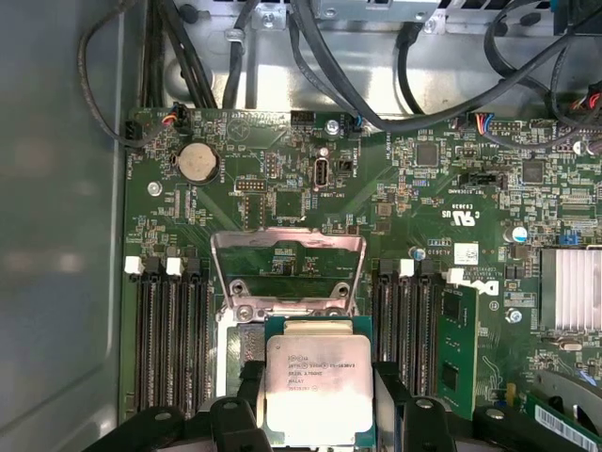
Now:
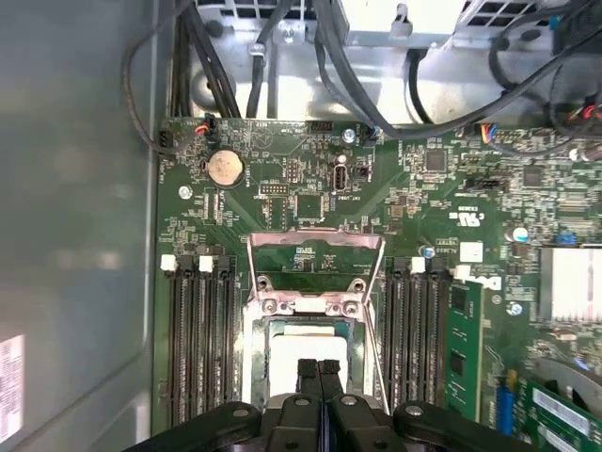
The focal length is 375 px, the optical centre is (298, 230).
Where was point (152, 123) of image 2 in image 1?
[118, 114]
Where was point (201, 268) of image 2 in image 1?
[169, 271]
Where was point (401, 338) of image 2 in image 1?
[389, 348]
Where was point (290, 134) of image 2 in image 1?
[268, 125]
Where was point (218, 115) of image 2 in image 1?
[192, 106]
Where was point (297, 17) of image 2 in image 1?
[277, 1]
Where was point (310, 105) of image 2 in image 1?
[292, 96]
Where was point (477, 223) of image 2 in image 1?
[472, 222]
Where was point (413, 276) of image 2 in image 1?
[402, 280]
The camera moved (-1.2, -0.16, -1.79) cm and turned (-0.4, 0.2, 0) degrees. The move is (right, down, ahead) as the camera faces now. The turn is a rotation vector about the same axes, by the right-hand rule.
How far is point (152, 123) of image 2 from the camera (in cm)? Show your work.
In image 1: (118, 114)
Lens distortion: small
With the camera's turn undone = (118, 114) rotated by (0.4, -0.2, 0) degrees = (116, 111)
Shift in x = 116 - 152 = -36 px
Pixels from centre = 116 - 298 = -182 px
Depth = (focal length * move right - pixels from centre * move ahead) / shift = (375 * (-1.2) - (-182) * (-1.79)) / (-36) = (-450 - 325.78) / (-36) = -775.78 / (-36) = 21.5 cm
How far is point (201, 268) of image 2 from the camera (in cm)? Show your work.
In image 1: (169, 271)
Lens distortion: small
With the camera's turn undone = (169, 271) rotated by (0.4, -0.2, 0) degrees = (168, 268)
Shift in x = 168 - 201 = -33 px
Pixels from centre = 168 - 298 = -130 px
Depth = (focal length * move right - pixels from centre * move ahead) / shift = (375 * (-1.2) - (-130) * (-1.79)) / (-33) = (-450 - 232.7) / (-33) = -682.7 / (-33) = 20.7 cm
